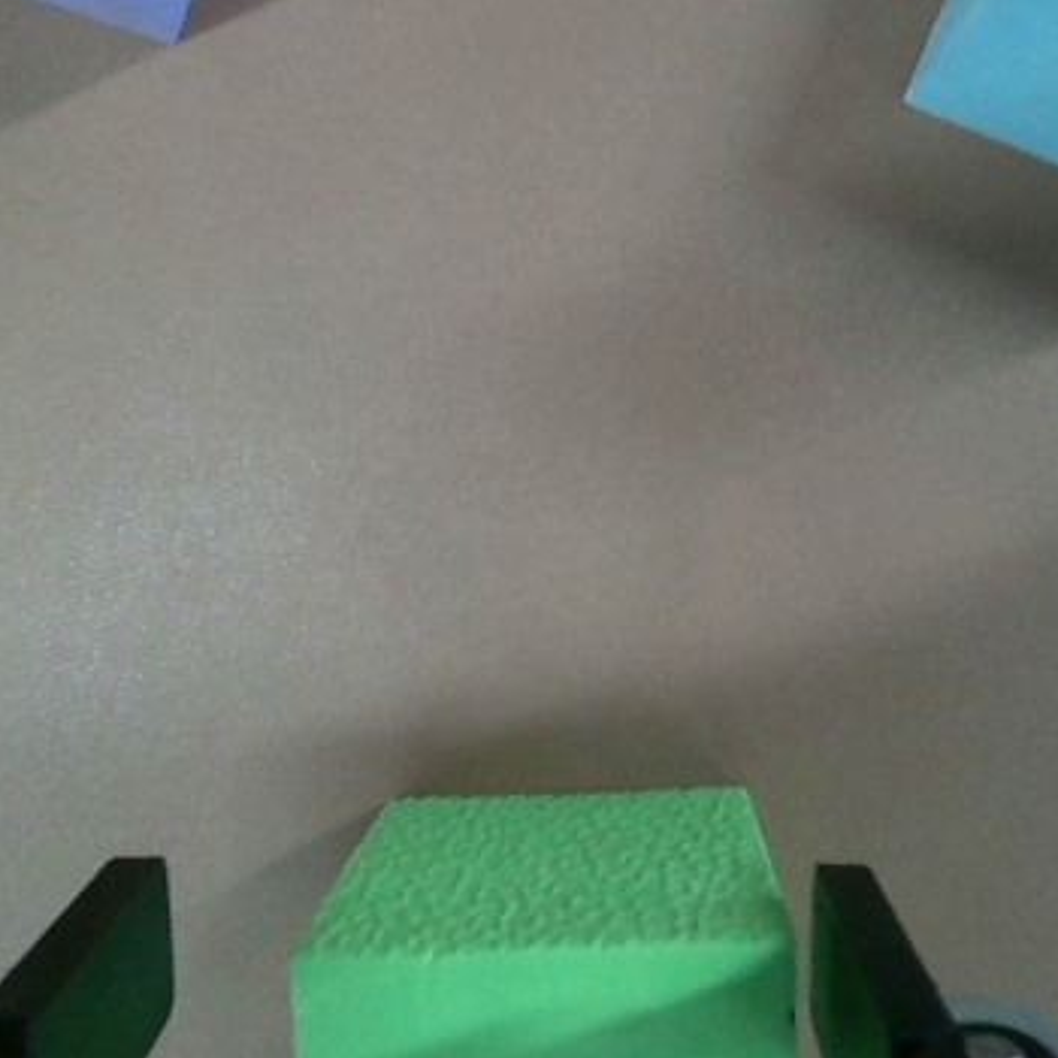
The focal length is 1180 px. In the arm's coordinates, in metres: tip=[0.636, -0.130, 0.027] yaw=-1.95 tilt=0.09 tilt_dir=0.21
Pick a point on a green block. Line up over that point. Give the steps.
Green block: at (548, 999)
Spot straight below the gripper: (489, 937)
Gap right in the image ≈ 0.011 m
Gap up in the image ≈ 0.003 m
Image right, in the arm's axes = (cos(yaw), sin(yaw)) = (cos(-1.95), sin(-1.95)) = (-0.370, -0.929)
Image up, in the arm's axes = (-sin(yaw), cos(yaw)) = (0.929, -0.370)
Move = gap right · image right + gap up · image up = 0.011 · (-0.370, -0.929) + 0.003 · (0.929, -0.370) = (-0.001, -0.011) m
Goal = tip + move = (0.636, -0.130) + (-0.001, -0.011) = (0.635, -0.141) m
Length of the move = √((-0.001)² + (-0.011)²) = 0.011 m
Lined up before moving (within 0.02 m)? 0.011 < 0.02, so yes
